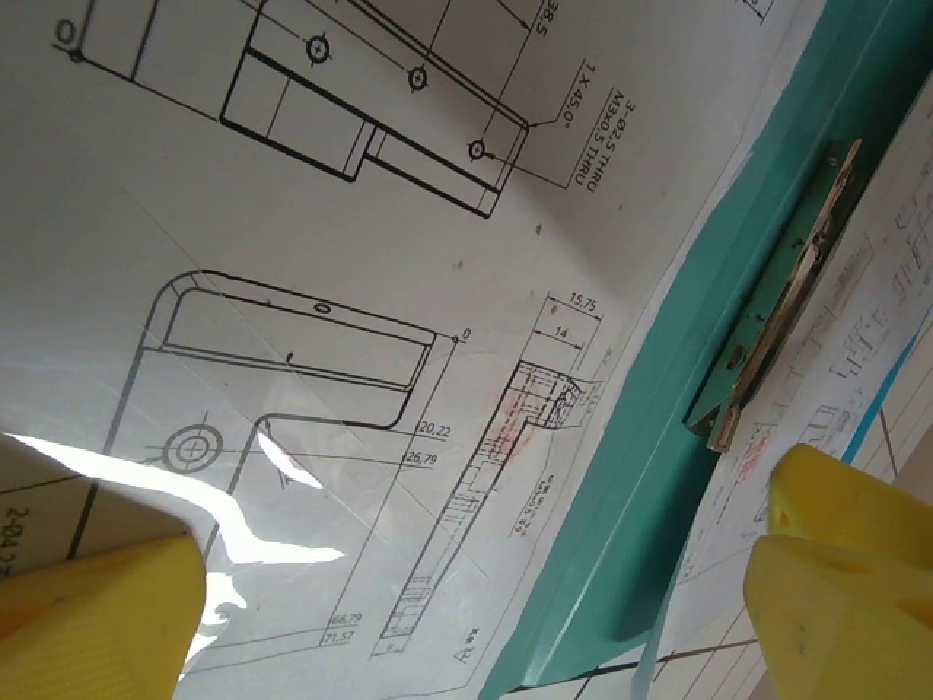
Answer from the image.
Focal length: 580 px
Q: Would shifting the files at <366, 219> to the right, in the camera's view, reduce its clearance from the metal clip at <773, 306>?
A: Yes
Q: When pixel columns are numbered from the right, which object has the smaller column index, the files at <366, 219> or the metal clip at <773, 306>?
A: The metal clip
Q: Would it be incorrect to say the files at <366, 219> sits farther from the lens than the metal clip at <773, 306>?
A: Yes
